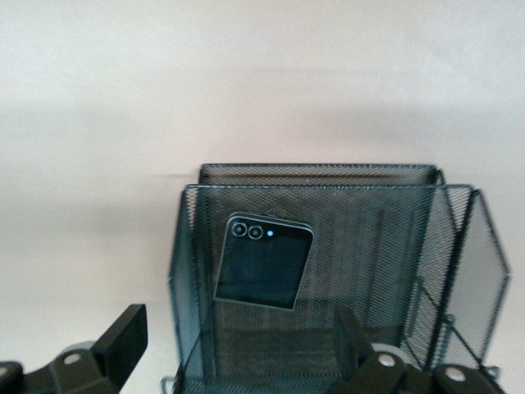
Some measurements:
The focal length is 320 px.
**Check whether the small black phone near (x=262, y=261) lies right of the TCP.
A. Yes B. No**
A. Yes

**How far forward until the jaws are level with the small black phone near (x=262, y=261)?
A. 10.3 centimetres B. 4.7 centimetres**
A. 10.3 centimetres

